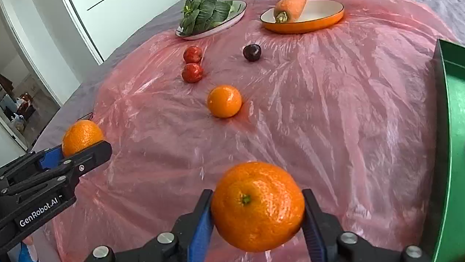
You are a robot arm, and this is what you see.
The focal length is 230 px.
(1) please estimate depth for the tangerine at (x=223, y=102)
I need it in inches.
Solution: 10.1
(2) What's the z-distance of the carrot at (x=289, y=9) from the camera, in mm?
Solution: 367
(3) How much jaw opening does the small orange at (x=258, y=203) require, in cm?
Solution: 4.2
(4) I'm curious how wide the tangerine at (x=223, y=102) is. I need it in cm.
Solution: 4.2
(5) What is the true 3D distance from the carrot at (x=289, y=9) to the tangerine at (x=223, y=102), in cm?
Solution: 24.3
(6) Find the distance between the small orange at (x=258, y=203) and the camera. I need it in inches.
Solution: 3.6
